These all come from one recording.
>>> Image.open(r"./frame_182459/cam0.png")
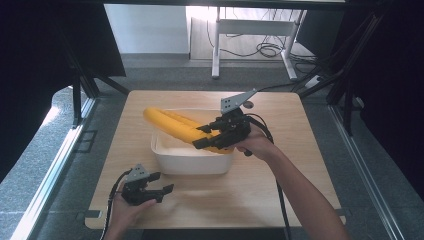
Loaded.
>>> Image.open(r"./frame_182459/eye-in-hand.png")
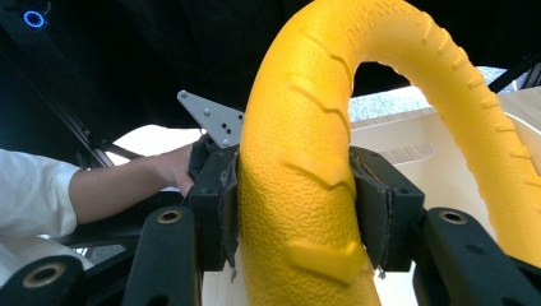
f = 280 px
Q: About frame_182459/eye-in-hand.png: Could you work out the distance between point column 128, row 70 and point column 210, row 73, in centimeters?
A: The real-world distance between point column 128, row 70 and point column 210, row 73 is approximately 37.1cm.
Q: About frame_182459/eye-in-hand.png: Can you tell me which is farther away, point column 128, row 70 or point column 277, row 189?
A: Checking point column 128, row 70 against point column 277, row 189, the farther from the camera turns out to be point column 128, row 70.
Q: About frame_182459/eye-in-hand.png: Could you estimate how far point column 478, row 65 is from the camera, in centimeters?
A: The distance from the camera to point column 478, row 65 comes out to 122.3cm.
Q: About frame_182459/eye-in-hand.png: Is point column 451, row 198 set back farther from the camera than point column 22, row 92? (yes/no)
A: no
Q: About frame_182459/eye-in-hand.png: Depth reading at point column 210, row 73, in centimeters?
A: From where the picture was taken, point column 210, row 73 is about 122.1cm away.
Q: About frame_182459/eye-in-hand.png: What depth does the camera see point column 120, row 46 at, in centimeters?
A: From the lens, point column 120, row 46 is about 115.1cm away.
